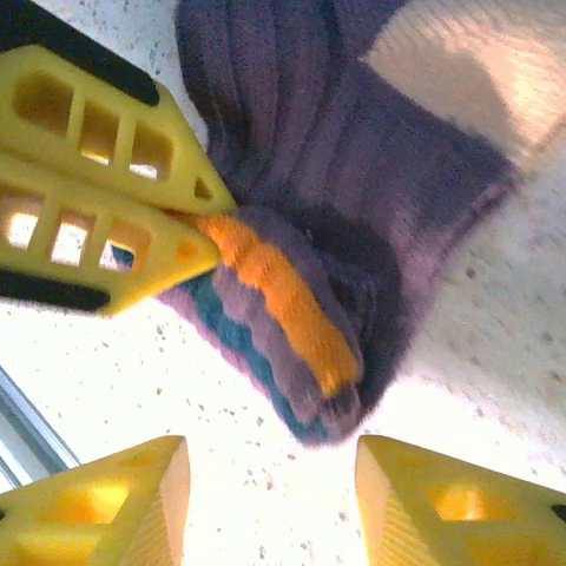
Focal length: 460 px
In the plane at right angles to the fingers, the tool must move to align with the sock near x=373, y=124 by 0.02 m right and 0.06 m up.
Measured along the approach axis, the fingertips are short of the sock near x=373, y=124 by 0.05 m.
